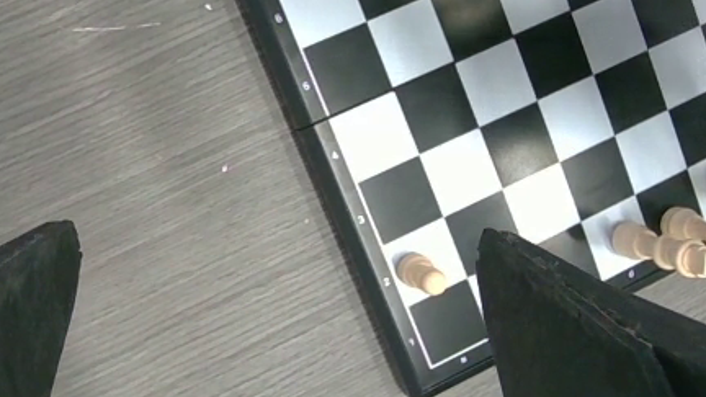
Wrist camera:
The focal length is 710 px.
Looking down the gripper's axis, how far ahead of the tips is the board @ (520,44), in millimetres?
Roughly 167mm.
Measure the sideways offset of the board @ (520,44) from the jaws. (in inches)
Approximately 4.4in to the right.
